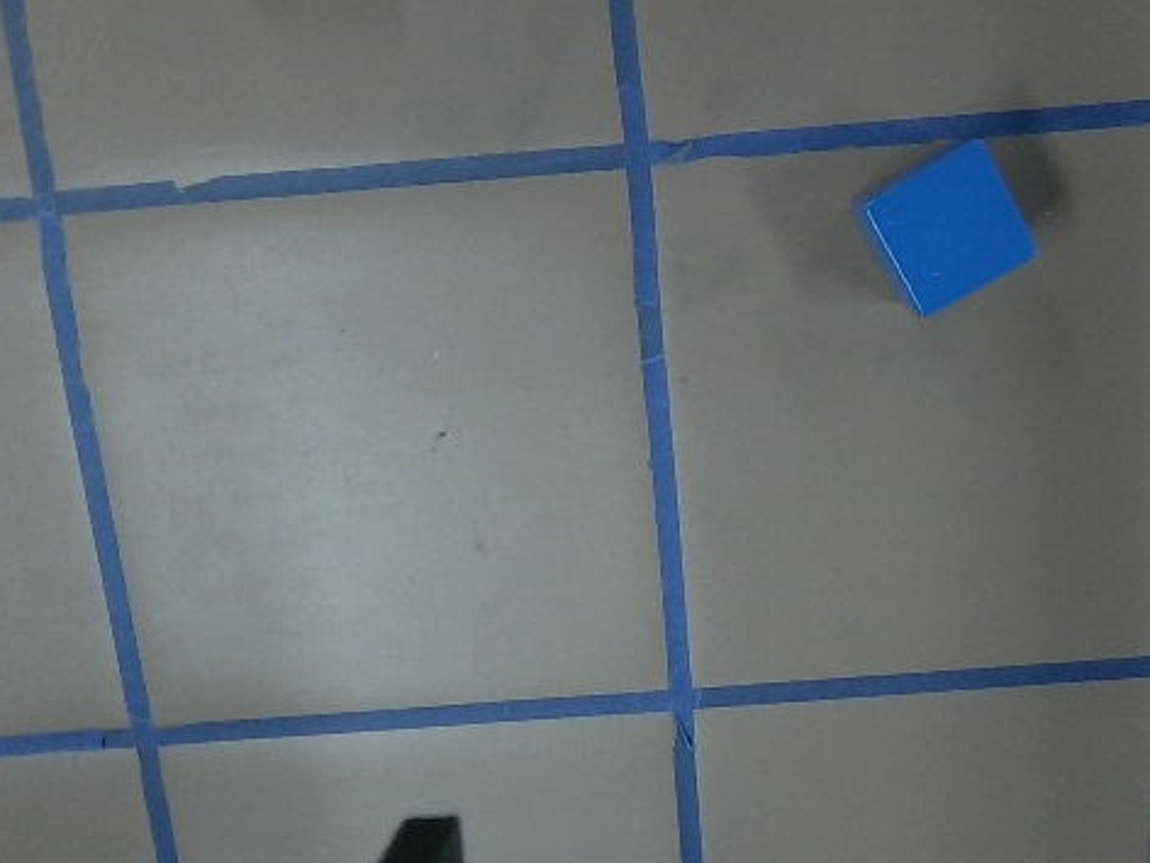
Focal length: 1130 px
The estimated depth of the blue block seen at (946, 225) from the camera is 419mm.
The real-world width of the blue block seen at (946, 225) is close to 51mm.
